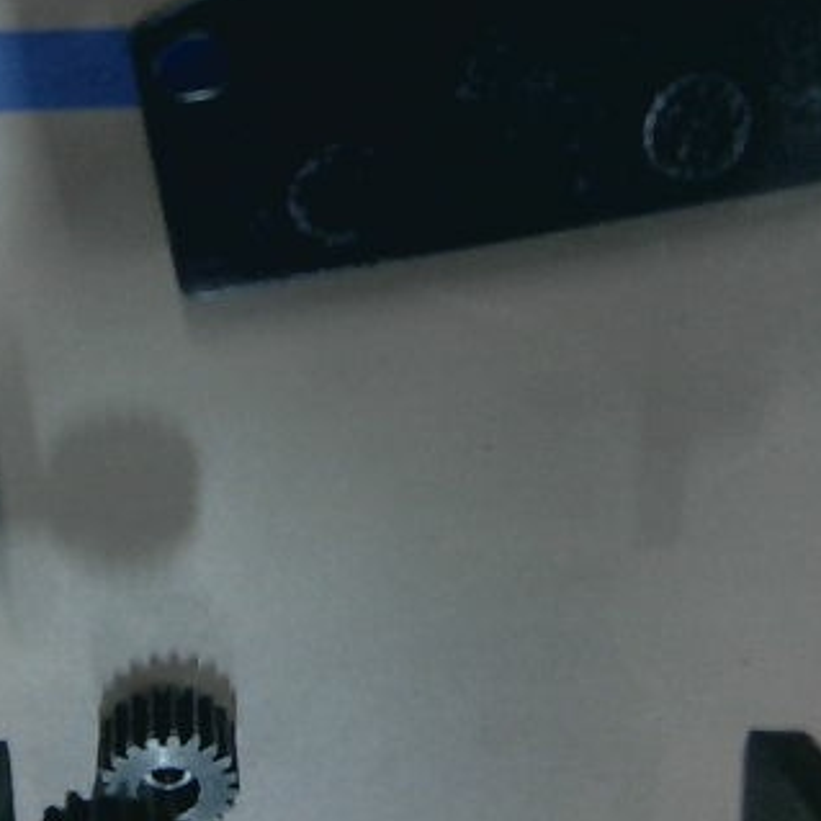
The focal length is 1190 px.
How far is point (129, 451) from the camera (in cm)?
16.7
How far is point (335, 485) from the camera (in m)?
0.173
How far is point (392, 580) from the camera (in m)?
0.180
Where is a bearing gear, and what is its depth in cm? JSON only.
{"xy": [163, 739], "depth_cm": 17.7}
